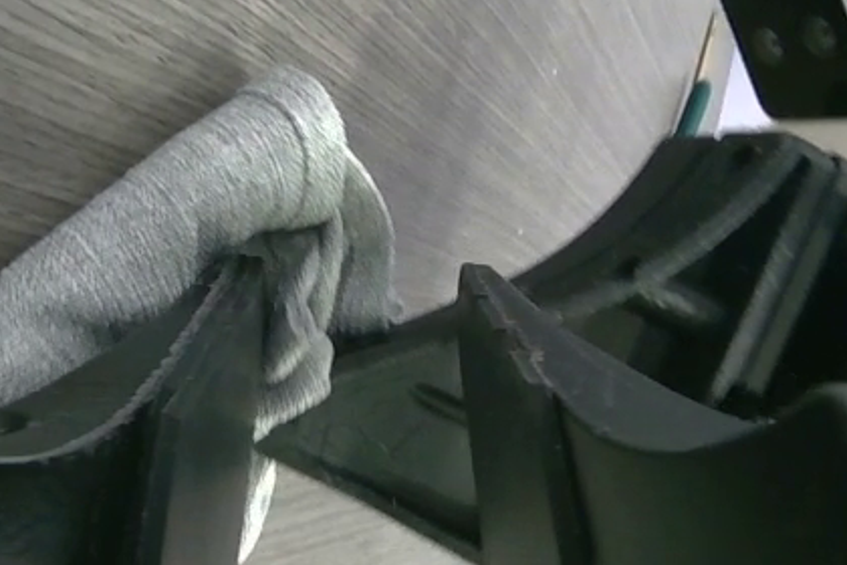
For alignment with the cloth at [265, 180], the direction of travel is left.
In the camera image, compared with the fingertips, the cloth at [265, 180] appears higher.
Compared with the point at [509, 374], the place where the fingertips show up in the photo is higher.
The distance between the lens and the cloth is 5 inches.
